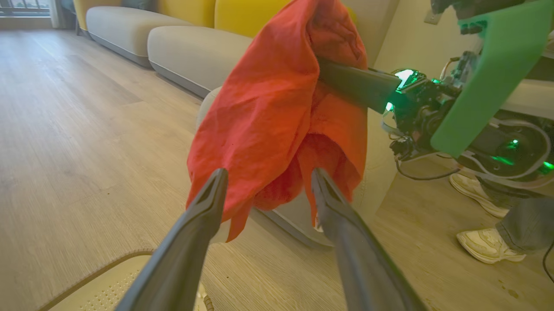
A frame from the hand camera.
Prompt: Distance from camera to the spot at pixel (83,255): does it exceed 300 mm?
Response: yes

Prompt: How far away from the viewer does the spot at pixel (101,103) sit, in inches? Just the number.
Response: 45.8

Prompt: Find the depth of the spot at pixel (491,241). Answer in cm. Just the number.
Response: 69.8

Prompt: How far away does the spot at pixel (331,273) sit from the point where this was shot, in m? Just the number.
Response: 0.592

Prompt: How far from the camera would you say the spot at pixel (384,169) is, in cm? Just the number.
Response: 48.9

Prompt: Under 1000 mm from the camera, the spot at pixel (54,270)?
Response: yes

